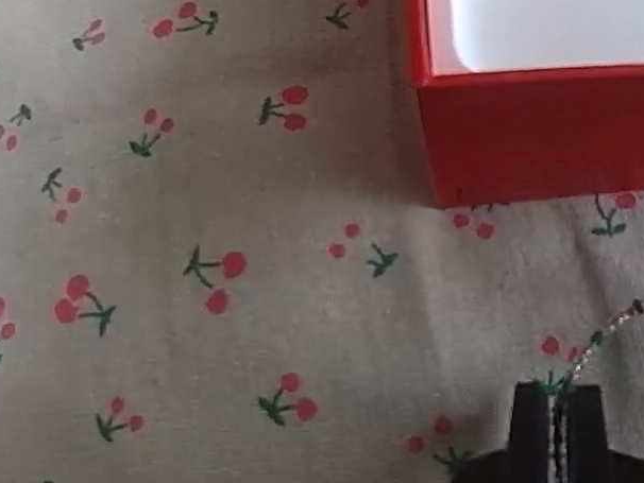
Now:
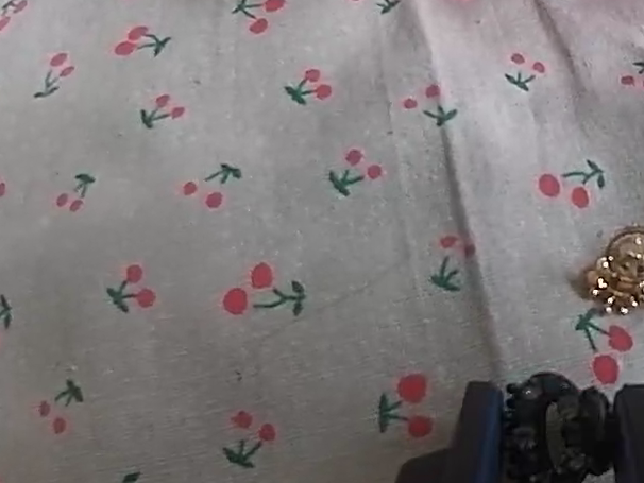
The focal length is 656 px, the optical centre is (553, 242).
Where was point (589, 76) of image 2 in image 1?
[639, 369]
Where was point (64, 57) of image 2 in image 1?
[2, 307]
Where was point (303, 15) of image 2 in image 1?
[273, 286]
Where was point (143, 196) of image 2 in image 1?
out of view
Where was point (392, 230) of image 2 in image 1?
out of view
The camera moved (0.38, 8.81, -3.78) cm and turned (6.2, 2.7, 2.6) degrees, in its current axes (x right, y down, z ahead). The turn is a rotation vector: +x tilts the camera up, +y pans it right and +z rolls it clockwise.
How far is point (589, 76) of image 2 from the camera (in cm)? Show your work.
Same point in image 1: (639, 369)
Lens distortion: small
With the camera's turn undone = (639, 369) rotated by (-6.2, -2.7, -2.6) degrees = (617, 440)
Parallax in y = 440 - 76 = 364 px
Pixels from centre = 440 - 242 = 198 px
Depth = (focal length × move down - pixels from centre × move ahead) / parallax = (656 × 8.81 - 198 × (-3.78)) / 364 = (5779.36 - (-748.44)) / 364 = 6527.8 / 364 = 17.9 cm
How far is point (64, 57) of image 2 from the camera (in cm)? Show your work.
Same point in image 1: (2, 307)
Lens distortion: too large to triangulate
Estimated depth ≈ 14.6 cm
